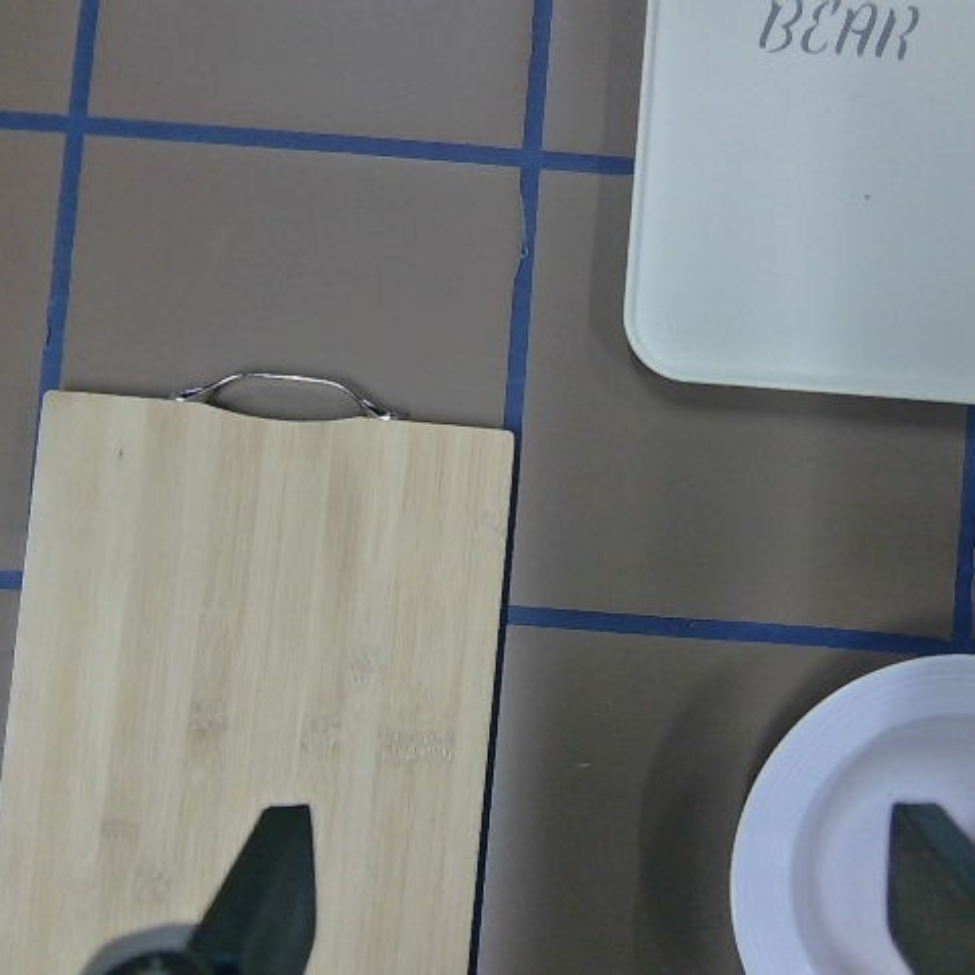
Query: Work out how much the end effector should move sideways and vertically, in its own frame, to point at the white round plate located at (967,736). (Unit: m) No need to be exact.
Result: 0.21m right, 0.10m down.
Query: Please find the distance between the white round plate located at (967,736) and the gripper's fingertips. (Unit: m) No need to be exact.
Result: 0.38m.
